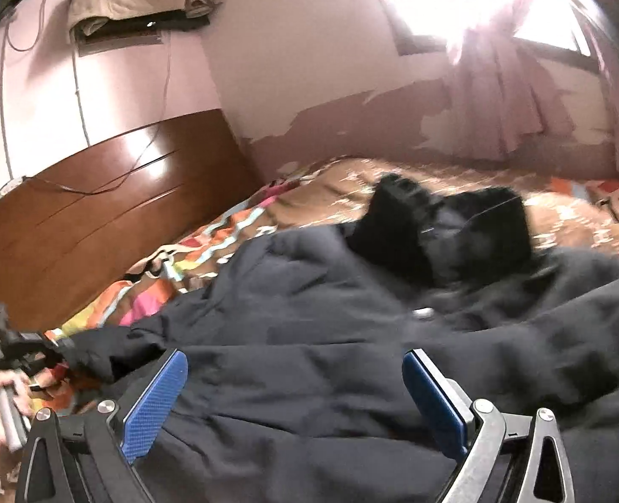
Question: Is the spot at (511, 209) nearer to the camera than the spot at (202, 70), or the other way round?
Answer: the spot at (511, 209)

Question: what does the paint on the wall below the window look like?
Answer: patchy, with uneven darker areas

Question: Compute the depth of the dark jacket located at (300, 321) in camera coordinates.
Answer: about 22.0 centimetres

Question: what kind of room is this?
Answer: a bedroom

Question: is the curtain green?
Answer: no, it's pink

Question: Relative to the camera, is the patterned bed located at (342, 193) nearer than the spot at (323, 285)?
Answer: no

